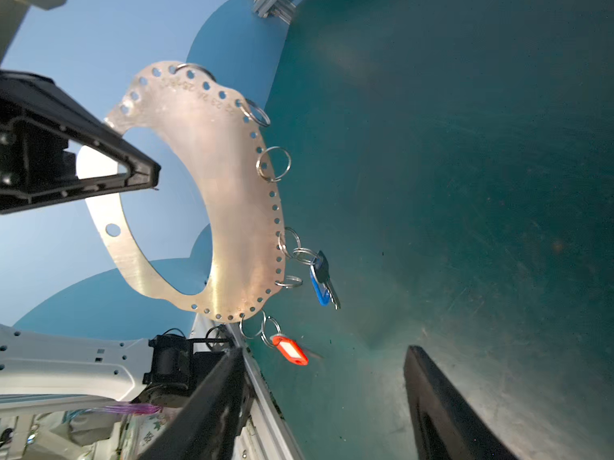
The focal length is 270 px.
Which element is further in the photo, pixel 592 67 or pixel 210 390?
pixel 592 67

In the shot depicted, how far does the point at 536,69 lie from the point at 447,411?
24.7cm

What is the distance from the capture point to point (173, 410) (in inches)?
28.37

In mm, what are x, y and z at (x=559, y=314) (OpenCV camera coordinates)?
(156, 49, 163)

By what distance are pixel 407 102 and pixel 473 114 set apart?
0.275 ft

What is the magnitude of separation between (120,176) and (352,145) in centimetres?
27.5

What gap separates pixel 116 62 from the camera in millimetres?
583

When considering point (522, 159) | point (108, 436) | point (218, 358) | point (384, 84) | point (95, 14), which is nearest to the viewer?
point (522, 159)

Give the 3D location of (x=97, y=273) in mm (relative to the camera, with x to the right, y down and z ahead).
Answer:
(-486, 91, 668)

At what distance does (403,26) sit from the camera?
12.81 inches

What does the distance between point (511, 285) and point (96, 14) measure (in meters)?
0.821

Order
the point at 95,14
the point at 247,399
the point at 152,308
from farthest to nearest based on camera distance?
the point at 152,308
the point at 95,14
the point at 247,399

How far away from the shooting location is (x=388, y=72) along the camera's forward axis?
0.332m

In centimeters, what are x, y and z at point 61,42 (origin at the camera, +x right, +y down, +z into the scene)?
(-49.2, -35.3, 54.0)

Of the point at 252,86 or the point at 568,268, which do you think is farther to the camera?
the point at 252,86

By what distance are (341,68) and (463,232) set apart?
33.7 cm

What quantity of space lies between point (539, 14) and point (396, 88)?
0.143 metres

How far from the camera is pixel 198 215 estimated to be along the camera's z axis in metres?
0.734

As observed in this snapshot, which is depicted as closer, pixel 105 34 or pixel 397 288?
pixel 397 288

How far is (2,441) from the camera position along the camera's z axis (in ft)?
2.567

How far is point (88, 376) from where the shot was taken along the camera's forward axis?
353 mm

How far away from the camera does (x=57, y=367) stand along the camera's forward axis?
1.105ft

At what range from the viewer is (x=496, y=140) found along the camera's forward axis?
0.684 feet
